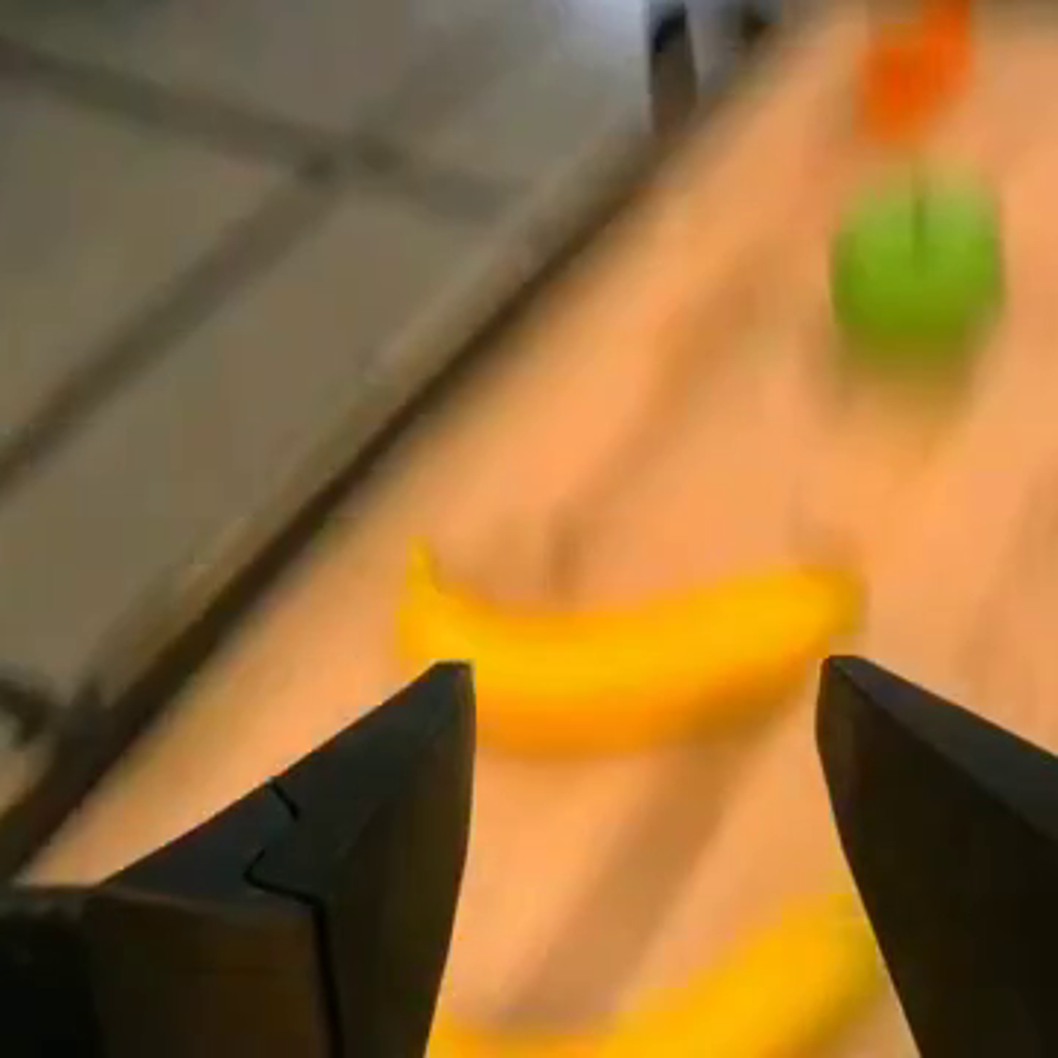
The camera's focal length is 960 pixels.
- Okay, the smooth yellow toy banana seen at (601, 680) versus the green apple seen at (915, 245): which one's closer to the camera? Reply in plain English.
- I'd say the smooth yellow toy banana.
- The green apple seen at (915, 245): how wide? Reply in plain English.
- Somewhere near 72 mm.
